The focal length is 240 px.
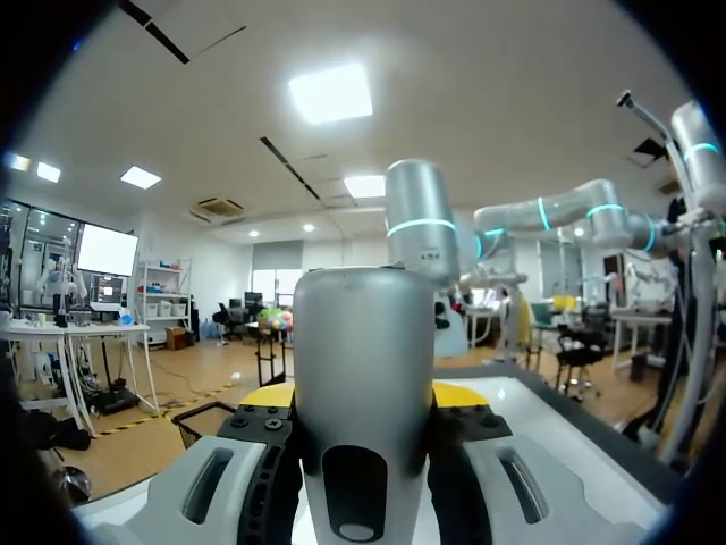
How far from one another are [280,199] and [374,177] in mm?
1609

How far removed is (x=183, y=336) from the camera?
3.292 meters

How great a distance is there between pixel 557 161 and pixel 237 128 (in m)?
3.682

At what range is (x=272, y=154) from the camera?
2.347 meters

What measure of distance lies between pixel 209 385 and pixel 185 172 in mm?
2684

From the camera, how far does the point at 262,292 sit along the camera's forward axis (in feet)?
17.632

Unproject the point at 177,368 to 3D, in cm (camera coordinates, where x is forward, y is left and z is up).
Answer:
(225.7, 250.7, -114.6)

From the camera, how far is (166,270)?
3.322 m

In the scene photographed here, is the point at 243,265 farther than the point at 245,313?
Yes

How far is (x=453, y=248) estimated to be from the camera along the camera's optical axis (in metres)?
0.303

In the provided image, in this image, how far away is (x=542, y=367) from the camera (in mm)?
2471

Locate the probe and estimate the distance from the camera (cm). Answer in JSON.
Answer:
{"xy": [363, 336], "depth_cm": 7.1}

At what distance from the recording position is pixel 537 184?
271.5 cm

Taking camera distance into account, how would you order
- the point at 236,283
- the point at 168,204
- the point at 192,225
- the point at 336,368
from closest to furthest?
the point at 336,368, the point at 168,204, the point at 192,225, the point at 236,283

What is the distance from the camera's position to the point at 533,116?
57.84 inches

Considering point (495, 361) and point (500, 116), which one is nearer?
point (500, 116)

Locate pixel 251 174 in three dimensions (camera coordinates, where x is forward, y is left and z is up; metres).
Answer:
(2.689, 1.555, 1.414)

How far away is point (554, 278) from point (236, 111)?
605.0 cm
